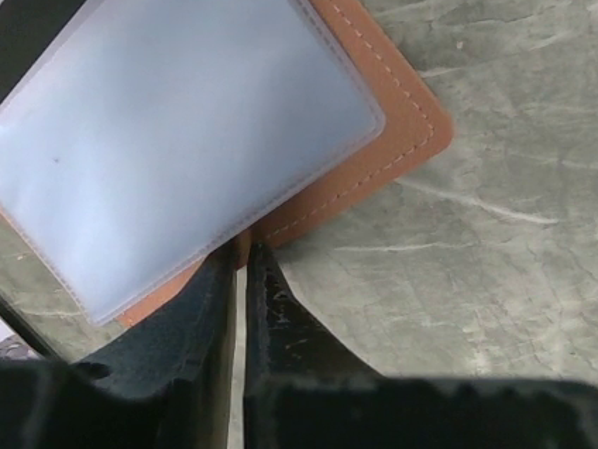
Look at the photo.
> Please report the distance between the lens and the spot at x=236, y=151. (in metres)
0.133
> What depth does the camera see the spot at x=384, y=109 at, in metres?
0.125
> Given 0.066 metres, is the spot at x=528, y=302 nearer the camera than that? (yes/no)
no
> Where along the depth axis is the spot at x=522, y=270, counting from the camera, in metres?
0.146
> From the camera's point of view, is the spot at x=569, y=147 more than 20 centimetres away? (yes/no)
no
